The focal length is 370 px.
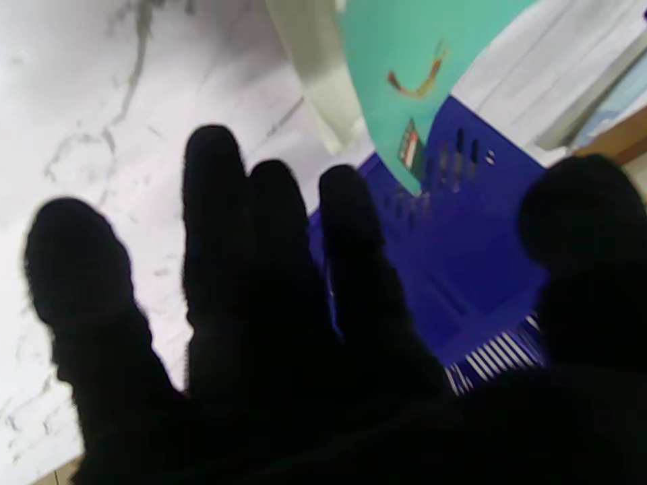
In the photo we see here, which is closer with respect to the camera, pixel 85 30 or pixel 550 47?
pixel 85 30

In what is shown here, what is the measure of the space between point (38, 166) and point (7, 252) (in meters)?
0.043

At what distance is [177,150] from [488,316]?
0.179 meters

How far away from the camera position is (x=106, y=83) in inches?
4.42

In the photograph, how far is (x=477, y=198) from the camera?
0.222 meters

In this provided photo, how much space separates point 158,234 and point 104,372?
4.23 inches

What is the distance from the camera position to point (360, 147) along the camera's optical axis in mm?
232

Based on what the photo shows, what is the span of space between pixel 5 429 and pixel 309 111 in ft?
0.907

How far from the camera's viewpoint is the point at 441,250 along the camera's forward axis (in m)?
0.224

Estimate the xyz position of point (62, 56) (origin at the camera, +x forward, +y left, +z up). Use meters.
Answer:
(0.100, 0.077, 0.055)

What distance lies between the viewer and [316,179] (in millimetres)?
227

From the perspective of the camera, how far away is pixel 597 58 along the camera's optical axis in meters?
0.362

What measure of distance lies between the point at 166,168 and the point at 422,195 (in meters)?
0.151

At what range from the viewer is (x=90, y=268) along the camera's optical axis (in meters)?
0.083

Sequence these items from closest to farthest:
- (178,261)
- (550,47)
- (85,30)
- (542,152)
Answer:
(85,30) → (178,261) → (550,47) → (542,152)

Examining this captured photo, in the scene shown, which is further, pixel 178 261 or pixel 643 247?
pixel 178 261

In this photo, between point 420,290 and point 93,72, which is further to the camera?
point 420,290

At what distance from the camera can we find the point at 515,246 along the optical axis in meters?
0.211

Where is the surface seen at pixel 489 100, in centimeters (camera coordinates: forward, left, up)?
(29.3, -12.4, 10.7)

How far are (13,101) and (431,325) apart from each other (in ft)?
0.701

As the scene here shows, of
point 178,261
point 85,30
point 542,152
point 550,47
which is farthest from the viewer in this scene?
point 542,152

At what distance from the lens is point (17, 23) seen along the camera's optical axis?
0.088 m

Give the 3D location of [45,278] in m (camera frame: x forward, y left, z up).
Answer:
(0.078, 0.064, -0.008)
